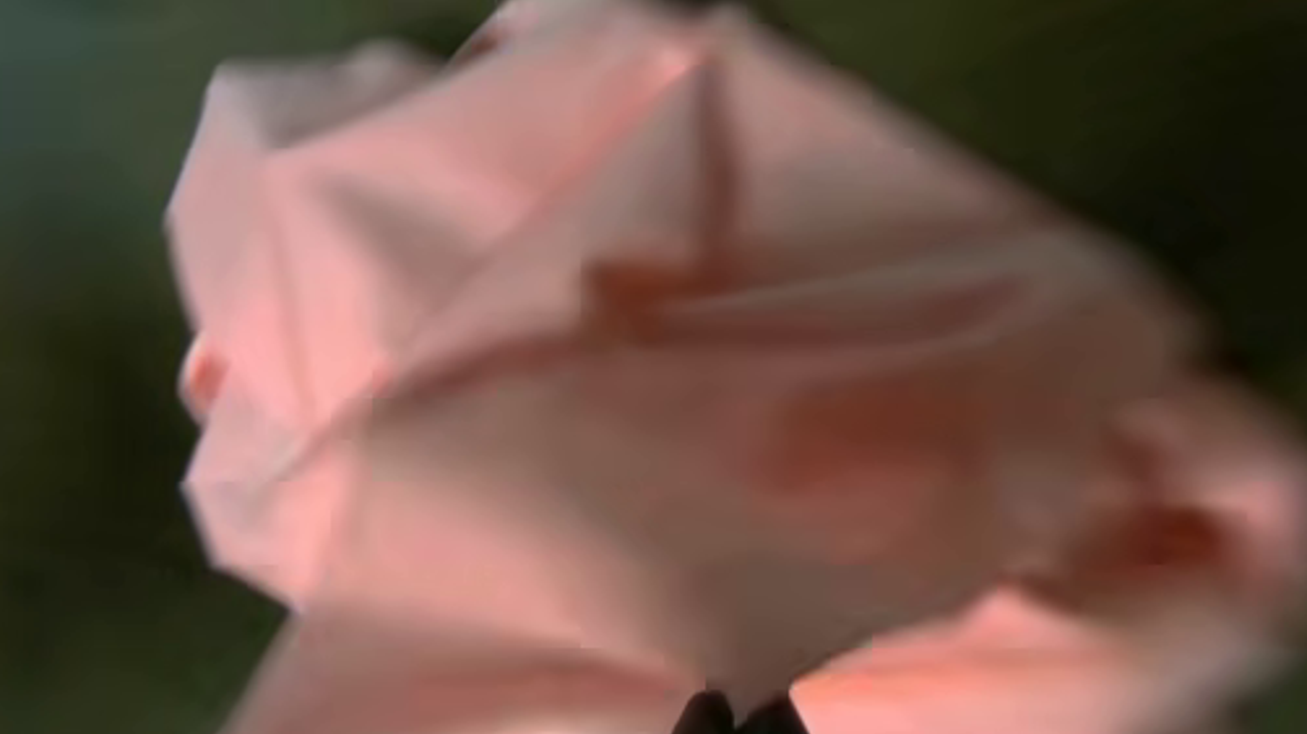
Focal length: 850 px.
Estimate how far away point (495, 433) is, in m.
0.187
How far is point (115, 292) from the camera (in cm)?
31.9
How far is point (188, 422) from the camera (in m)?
0.304
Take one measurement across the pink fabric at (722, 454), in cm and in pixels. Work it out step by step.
Actual size ~ 29.0 cm
Edge pixels: (199, 454), (1305, 454)
Apparent size = 1305 - 199 = 1106 px
